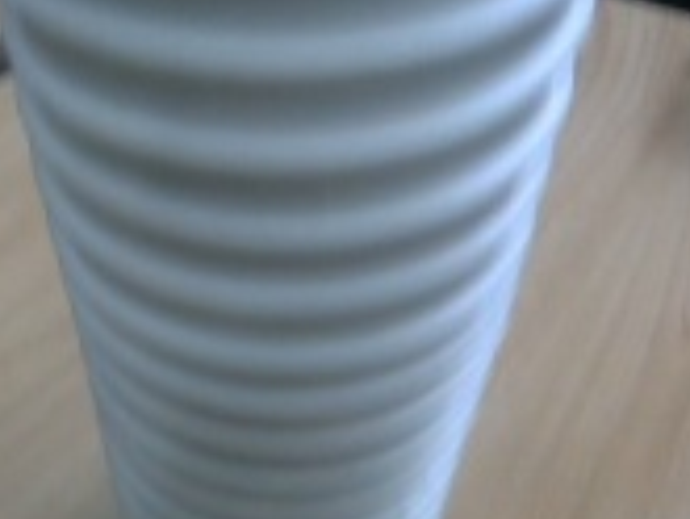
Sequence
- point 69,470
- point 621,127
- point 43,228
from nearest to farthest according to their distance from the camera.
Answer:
1. point 69,470
2. point 43,228
3. point 621,127

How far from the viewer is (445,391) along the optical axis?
165 mm

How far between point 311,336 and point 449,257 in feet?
0.076

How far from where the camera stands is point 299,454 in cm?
15.9

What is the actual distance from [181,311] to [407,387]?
4.2 centimetres

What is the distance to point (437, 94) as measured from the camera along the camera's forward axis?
4.32 inches

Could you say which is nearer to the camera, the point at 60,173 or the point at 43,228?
the point at 60,173

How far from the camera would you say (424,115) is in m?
0.112

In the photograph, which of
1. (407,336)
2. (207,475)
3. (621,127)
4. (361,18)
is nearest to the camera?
(361,18)

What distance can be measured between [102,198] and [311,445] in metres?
0.060

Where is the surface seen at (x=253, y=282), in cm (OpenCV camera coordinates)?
(-1.3, 0.3, 12.6)

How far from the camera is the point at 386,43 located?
10.1cm

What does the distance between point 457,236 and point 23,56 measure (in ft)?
0.212

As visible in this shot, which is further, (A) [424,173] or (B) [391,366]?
(B) [391,366]

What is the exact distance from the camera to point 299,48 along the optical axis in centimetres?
9.9

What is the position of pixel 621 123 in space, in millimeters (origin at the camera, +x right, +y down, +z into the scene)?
(138, -68, 471)

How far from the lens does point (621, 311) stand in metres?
0.379

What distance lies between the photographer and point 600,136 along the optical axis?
463 millimetres

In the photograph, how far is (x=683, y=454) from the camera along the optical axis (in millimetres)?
331

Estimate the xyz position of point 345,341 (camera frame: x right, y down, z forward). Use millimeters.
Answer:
(0, 12, 137)

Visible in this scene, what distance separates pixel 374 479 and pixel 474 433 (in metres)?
0.166

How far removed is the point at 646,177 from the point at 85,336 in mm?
339

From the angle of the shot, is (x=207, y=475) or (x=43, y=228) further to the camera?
(x=43, y=228)
